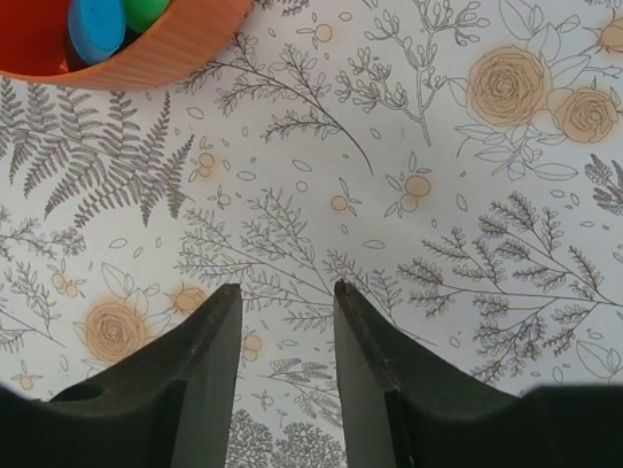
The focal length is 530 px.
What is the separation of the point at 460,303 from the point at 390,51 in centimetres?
13.8

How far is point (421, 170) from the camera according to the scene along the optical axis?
27.9cm

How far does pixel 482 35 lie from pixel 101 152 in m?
0.219

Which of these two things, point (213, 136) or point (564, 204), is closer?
point (564, 204)

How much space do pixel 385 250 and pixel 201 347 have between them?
0.667 feet

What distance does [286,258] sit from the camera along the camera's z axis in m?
0.299

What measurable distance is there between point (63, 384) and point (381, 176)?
24.2 centimetres

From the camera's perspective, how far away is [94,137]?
0.304 metres

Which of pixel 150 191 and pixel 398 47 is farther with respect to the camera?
pixel 150 191

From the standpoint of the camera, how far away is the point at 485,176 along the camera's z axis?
10.81 inches

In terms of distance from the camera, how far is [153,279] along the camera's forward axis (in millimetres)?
313

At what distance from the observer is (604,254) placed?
0.272m

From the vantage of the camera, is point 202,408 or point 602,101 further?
point 602,101

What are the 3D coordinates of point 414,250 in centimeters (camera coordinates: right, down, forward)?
(5.5, 0.9, 28.7)

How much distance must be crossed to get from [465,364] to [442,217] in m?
0.082

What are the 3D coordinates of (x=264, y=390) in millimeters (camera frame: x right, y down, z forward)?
(-28, 94, 315)

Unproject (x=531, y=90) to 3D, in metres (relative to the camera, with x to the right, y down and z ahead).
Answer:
(0.109, -0.071, 0.264)

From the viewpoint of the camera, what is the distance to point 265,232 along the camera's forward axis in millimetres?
298

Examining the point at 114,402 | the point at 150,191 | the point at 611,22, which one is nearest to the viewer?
the point at 114,402

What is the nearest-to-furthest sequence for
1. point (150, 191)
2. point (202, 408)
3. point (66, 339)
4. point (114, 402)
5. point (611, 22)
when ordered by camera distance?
point (114, 402)
point (202, 408)
point (611, 22)
point (150, 191)
point (66, 339)

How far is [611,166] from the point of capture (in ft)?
0.868

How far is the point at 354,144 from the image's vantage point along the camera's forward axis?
0.282 meters

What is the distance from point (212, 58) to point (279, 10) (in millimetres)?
48
